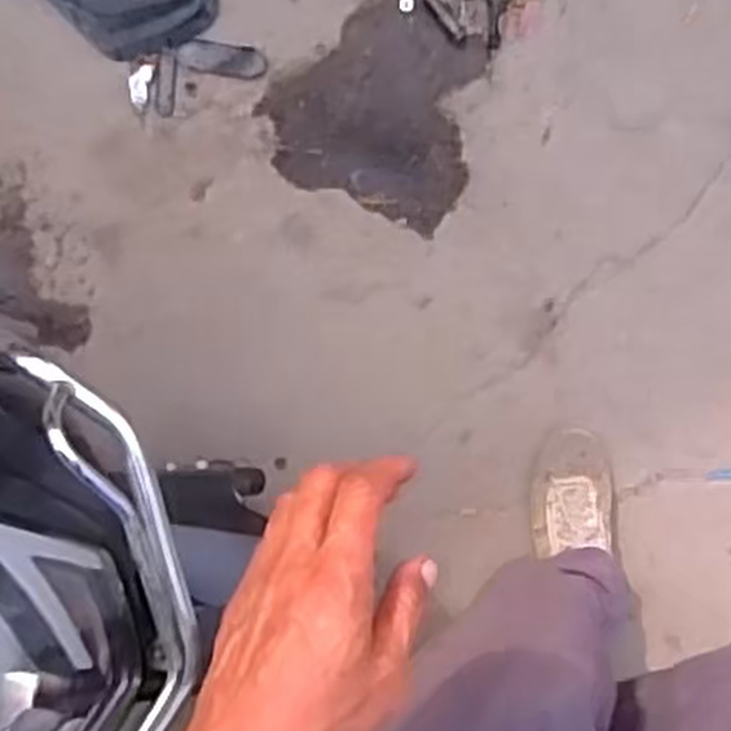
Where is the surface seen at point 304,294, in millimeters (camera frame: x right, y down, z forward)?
(-83, -99, 1379)

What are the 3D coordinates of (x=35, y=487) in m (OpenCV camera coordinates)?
(-0.265, 0.096, 0.842)

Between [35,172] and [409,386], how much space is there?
61.2 centimetres

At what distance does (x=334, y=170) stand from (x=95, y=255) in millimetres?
358

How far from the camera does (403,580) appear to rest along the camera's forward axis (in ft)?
1.55

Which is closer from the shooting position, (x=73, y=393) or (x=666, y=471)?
(x=73, y=393)

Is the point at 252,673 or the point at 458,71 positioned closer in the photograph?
the point at 252,673

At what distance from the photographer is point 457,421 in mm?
1355

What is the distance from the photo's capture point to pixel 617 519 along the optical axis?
1339mm

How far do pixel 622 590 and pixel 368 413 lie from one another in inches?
16.04

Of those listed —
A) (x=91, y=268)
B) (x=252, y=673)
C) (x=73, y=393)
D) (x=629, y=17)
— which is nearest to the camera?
(x=252, y=673)

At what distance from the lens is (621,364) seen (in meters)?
1.33

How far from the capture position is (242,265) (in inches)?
54.97

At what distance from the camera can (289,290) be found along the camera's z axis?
54.36 inches

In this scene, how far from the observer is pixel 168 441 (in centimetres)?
138.3

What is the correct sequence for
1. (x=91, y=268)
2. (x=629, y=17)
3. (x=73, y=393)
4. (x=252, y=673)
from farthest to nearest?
(x=91, y=268)
(x=629, y=17)
(x=73, y=393)
(x=252, y=673)

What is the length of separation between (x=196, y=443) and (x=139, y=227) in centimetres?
31.4

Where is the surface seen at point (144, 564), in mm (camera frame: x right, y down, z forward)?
(-177, 159, 838)

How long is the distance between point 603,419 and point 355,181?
0.47 m

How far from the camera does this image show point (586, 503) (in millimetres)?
1295

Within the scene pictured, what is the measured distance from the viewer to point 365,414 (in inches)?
53.64

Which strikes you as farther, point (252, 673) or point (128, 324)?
point (128, 324)

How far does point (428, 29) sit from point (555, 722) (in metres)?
0.96
